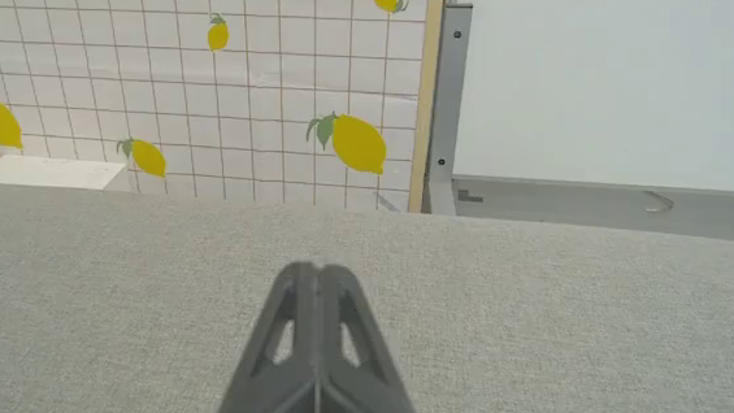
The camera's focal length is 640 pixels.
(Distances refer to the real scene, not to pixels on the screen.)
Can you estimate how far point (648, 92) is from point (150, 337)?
Close to 97.4 cm.
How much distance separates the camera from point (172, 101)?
About 94.6 cm.
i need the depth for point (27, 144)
About 100.4 cm.
